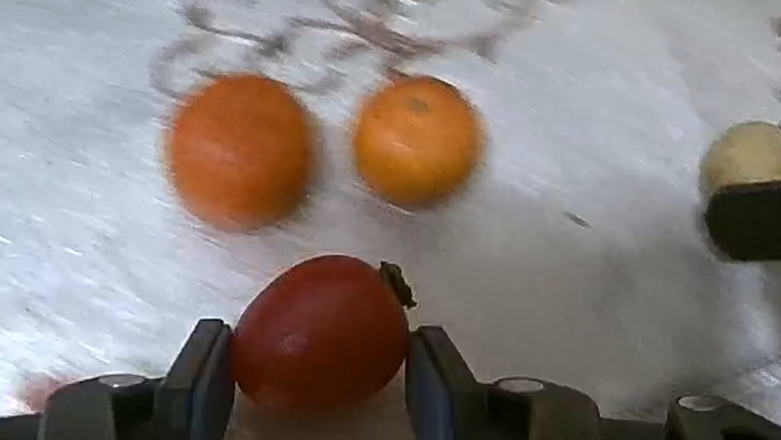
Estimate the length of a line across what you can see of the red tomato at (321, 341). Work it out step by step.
Physical size ≈ 2.9 cm
Endpoints: (314, 415), (330, 254)
Size in the image = √((330 - 314)² + (415 - 254)²) = 162 px
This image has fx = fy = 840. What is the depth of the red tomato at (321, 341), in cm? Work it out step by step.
Depth = focal length × physical size / size in the image = 840 × 2.9 / 162 = 15.0 cm
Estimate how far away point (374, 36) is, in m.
0.224
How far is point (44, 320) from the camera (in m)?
0.178
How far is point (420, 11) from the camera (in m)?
0.229
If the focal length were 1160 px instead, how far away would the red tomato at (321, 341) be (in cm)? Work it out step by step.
Depth = focal length × physical size / size in the image = 1160 × 2.9 / 162 = 20.8 cm
